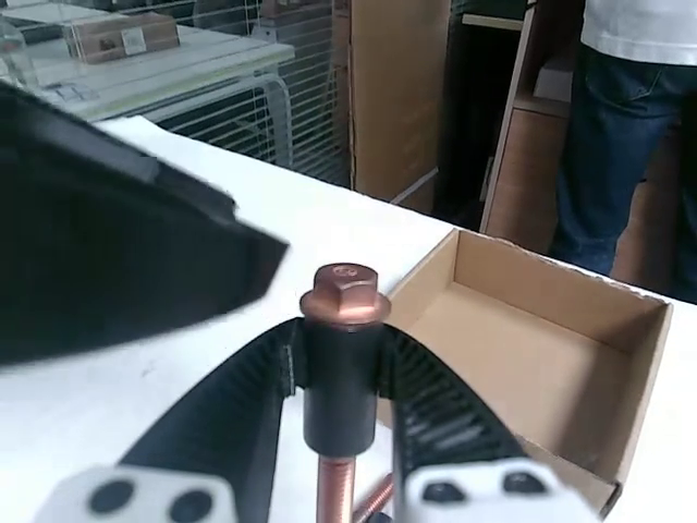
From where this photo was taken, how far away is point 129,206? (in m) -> 0.088
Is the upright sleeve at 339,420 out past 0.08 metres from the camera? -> Yes.
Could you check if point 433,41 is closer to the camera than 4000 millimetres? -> Yes.
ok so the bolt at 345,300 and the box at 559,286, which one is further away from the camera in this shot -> box
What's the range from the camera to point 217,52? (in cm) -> 105.6
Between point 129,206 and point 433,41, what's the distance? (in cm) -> 153.6
